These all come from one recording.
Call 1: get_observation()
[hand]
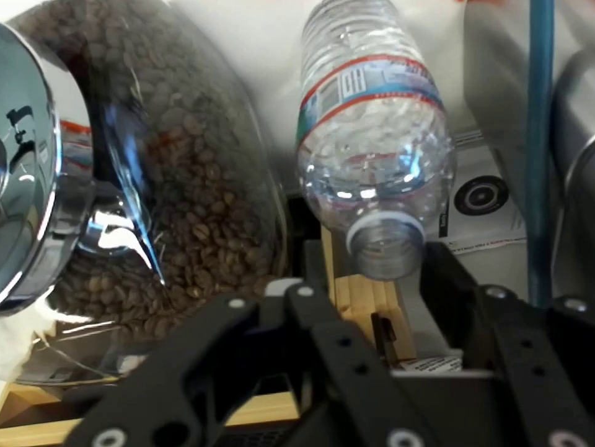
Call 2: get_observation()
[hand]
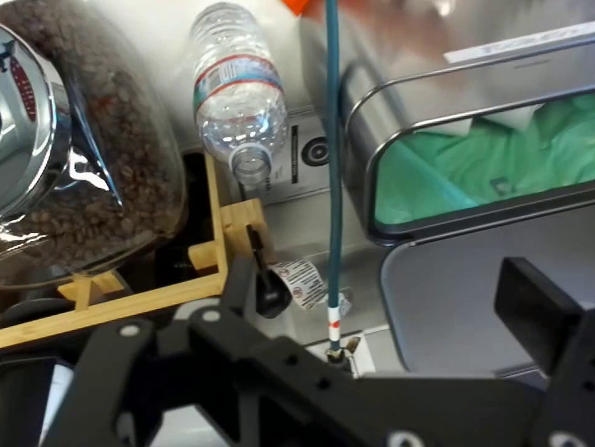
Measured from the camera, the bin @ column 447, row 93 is 28.7 cm away.
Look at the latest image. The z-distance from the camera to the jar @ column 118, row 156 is 35.3 cm.
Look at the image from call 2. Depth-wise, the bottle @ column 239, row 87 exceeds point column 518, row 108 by 5.3 cm.
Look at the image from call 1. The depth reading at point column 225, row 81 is 28.1 cm.
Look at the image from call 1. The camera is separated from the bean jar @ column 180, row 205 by 24.2 cm.
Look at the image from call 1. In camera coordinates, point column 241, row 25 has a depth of 29.5 cm.
